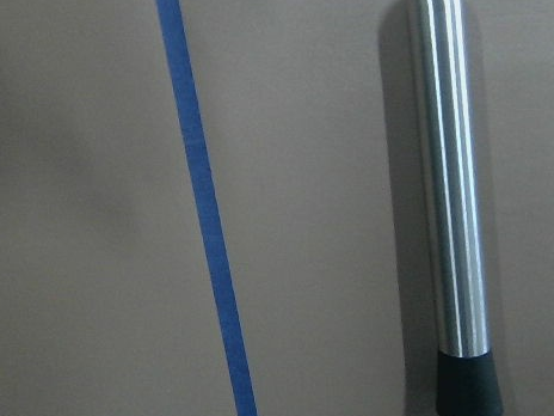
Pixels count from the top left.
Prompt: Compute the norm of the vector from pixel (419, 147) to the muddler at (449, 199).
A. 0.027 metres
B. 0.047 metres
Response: A

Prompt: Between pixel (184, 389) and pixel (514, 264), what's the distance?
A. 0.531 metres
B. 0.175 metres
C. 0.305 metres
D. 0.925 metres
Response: B

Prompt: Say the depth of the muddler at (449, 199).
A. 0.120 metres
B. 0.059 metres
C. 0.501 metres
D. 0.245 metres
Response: D

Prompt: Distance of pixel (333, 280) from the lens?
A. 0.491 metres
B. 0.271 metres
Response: B

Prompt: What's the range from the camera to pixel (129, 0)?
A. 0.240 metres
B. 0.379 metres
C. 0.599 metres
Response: A

